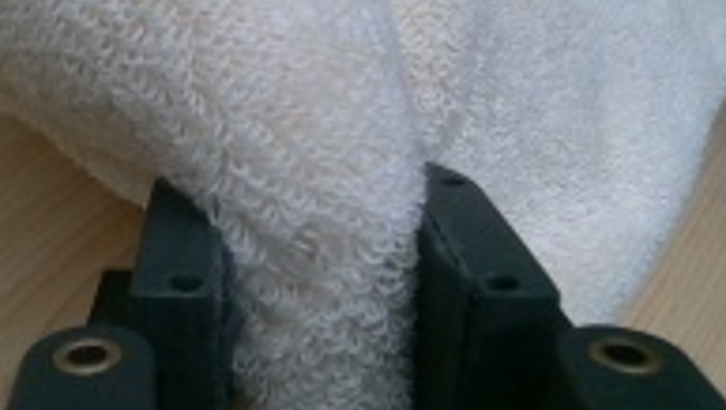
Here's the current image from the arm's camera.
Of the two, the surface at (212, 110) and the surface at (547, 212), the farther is the surface at (547, 212).
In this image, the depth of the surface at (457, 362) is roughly 8.1 centimeters.
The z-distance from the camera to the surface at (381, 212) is 9.0 centimeters.
